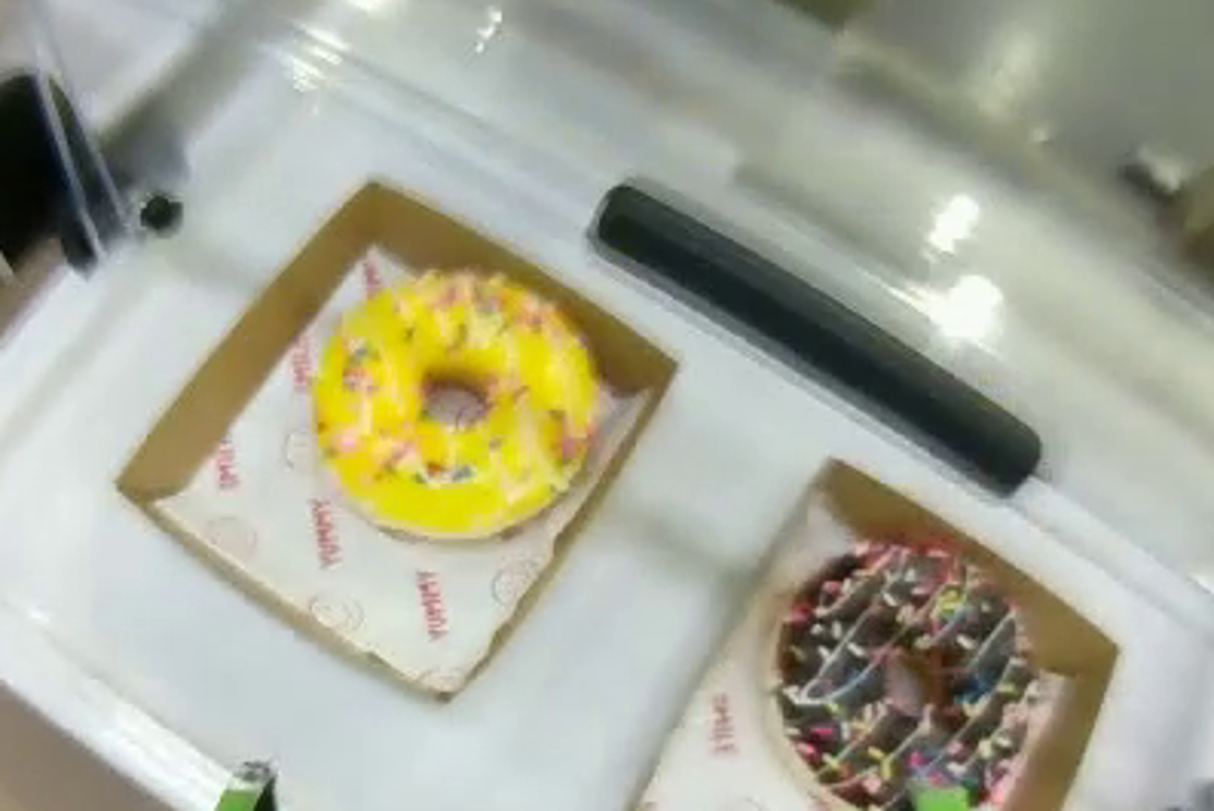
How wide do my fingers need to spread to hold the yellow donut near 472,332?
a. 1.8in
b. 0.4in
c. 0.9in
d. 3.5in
d
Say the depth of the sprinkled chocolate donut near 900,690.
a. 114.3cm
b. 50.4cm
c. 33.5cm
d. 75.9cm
c
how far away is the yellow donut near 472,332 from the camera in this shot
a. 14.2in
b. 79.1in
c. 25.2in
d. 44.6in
a
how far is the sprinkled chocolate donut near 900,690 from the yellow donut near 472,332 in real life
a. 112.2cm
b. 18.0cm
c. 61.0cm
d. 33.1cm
b
